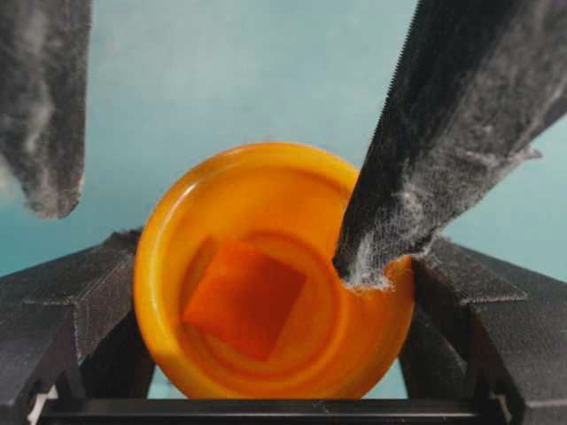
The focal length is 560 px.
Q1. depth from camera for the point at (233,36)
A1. I'd say 244 mm.

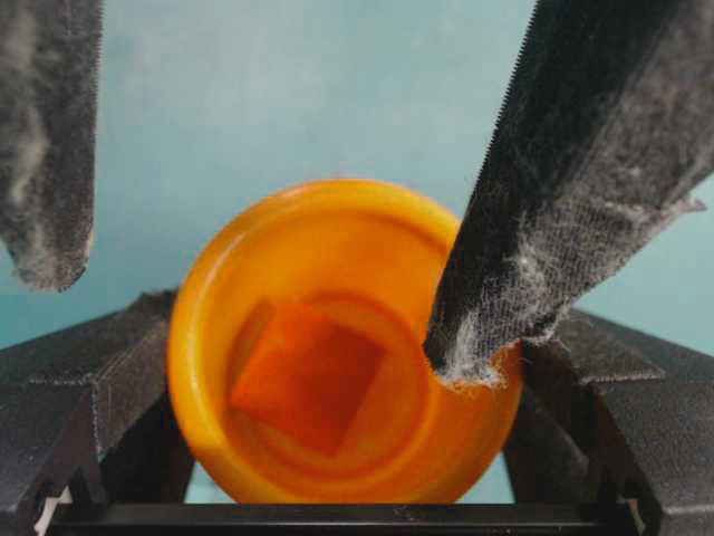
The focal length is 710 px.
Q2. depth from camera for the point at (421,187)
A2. I'd say 231 mm.

